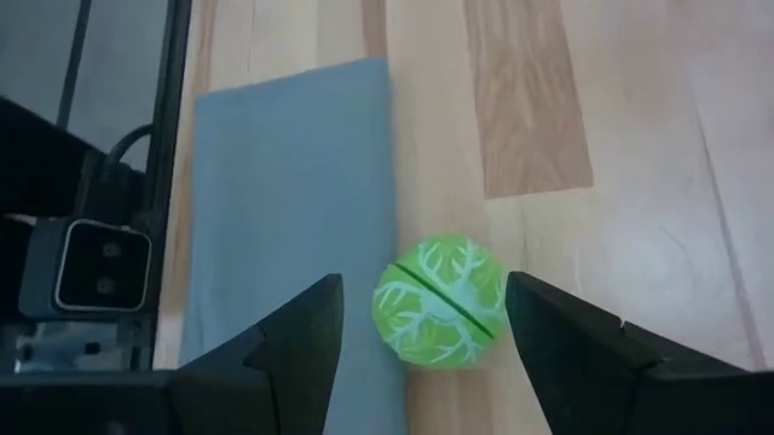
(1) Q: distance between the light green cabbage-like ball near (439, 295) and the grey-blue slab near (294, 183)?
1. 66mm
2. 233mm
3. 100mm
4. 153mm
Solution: 3
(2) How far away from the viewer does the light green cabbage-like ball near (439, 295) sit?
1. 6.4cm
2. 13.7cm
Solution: 2
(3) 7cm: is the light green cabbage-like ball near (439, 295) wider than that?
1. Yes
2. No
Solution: 2
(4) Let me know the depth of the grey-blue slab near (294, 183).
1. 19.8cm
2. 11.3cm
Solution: 1
